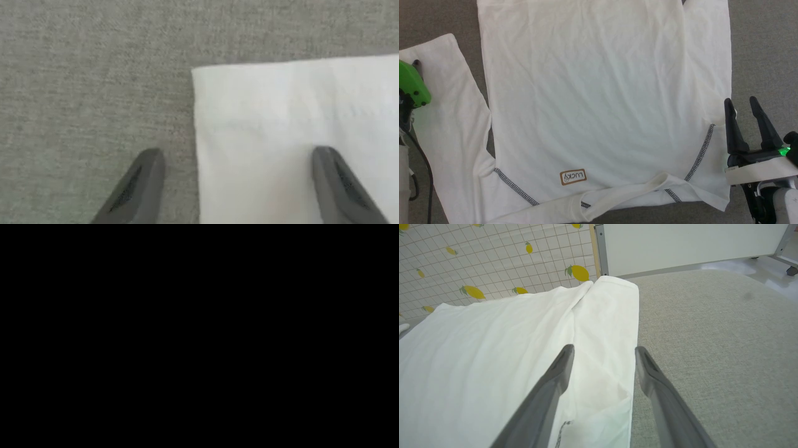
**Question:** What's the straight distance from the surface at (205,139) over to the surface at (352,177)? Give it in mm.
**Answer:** 41

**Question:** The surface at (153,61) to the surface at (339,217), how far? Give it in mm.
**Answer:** 70

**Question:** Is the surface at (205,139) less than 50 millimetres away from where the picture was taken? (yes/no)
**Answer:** No.

